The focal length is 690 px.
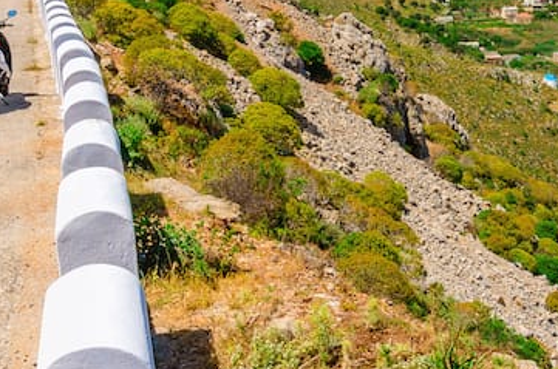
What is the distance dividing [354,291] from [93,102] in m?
4.09

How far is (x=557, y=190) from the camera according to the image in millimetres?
47708

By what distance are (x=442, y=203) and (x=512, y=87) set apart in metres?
47.0

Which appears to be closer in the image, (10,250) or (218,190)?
(10,250)

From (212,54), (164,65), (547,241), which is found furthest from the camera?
(547,241)

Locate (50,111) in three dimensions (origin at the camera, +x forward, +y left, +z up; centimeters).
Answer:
(1168, 361, 120)

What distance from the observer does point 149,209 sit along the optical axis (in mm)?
9294

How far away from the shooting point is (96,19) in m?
20.0

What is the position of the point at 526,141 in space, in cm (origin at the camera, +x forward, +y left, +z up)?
(5992, -2237, 384)

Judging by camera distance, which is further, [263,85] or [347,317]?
[263,85]

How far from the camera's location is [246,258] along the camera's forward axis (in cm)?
893

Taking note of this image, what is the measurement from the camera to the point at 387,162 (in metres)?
26.5

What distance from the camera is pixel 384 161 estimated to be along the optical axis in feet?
86.6

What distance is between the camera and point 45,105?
12.0 metres

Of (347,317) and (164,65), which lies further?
(164,65)

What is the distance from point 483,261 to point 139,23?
1351cm

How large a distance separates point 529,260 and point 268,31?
49.7 feet

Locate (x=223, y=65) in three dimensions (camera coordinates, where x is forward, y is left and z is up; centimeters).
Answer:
(2520, 194, 433)

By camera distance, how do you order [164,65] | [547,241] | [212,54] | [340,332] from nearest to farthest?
[340,332] < [164,65] < [212,54] < [547,241]

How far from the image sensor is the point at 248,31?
30865 millimetres

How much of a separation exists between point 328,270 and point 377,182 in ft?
43.5

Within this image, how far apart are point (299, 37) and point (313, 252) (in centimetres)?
2540

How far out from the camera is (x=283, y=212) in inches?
481
